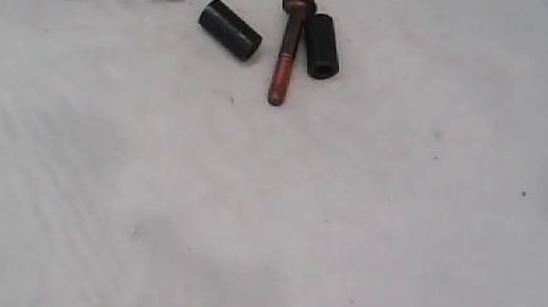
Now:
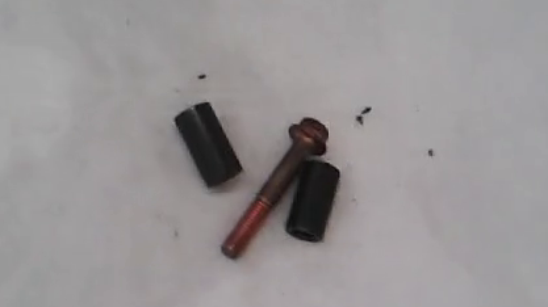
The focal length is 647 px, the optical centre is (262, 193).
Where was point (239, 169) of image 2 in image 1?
[260, 40]
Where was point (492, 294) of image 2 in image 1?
[480, 74]
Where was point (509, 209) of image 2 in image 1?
[468, 13]
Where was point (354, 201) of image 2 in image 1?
[351, 41]
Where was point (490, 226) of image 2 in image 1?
[459, 28]
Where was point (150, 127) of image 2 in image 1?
[182, 33]
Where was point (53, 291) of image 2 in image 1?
[163, 161]
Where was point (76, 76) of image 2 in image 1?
[115, 14]
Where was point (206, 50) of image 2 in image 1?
out of view
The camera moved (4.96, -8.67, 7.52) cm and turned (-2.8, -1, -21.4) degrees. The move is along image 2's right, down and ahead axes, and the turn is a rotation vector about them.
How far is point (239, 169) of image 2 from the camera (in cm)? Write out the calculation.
Same point in image 1: (260, 40)
Lens distortion: small
Without the rotation = (260, 40) rotated by (2.8, 1, 21.4) degrees = (334, 19)
Disparity in y = 19 − 169 = -150 px
Pixels from centre = 19 − 193 = -174 px
Depth = (focal length × move down − pixels from centre × move ahead) / disparity = (647 × (-8.67) − (-174) × 7.52) / (-150) = (-5609.49 − (-1308.48)) / (-150) = -4301.01 / (-150) = 28.7 cm
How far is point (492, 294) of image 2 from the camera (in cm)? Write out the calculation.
Same point in image 1: (480, 74)
Lens distortion: small
Without the rotation = (480, 74) rotated by (2.8, 1, 21.4) degrees = (529, 132)
Disparity in y = 132 − 294 = -162 px
Pixels from centre = 132 − 193 = -61 px
Depth = (focal length × move down − pixels from centre × move ahead) / disparity = (647 × (-8.67) − (-61) × 7.52) / (-162) = (-5609.49 − (-458.72)) / (-162) = -5150.77 / (-162) = 31.8 cm
